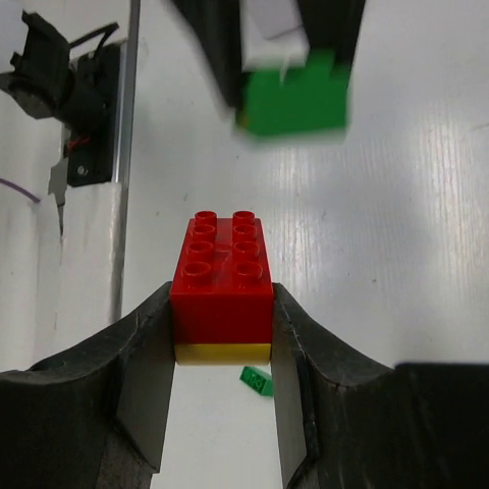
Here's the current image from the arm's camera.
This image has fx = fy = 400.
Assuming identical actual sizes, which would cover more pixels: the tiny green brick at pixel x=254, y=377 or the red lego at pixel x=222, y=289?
the red lego

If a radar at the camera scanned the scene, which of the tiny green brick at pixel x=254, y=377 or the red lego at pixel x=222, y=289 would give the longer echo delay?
the tiny green brick

